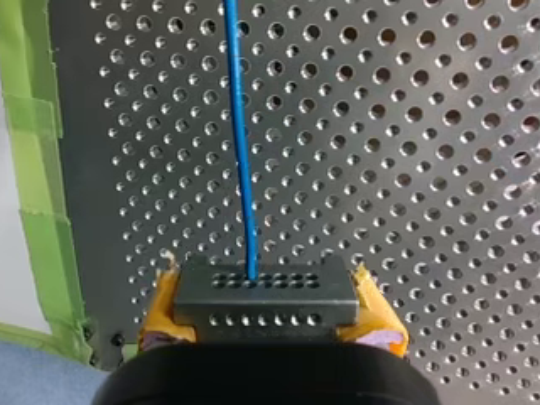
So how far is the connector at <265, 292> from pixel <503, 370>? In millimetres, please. 299 millimetres
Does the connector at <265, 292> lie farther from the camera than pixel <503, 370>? no
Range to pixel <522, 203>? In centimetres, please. 29.7 centimetres
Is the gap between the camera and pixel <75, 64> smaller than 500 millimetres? yes
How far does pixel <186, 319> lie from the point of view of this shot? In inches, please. 4.5 inches
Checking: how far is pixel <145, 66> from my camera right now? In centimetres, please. 31.3 centimetres
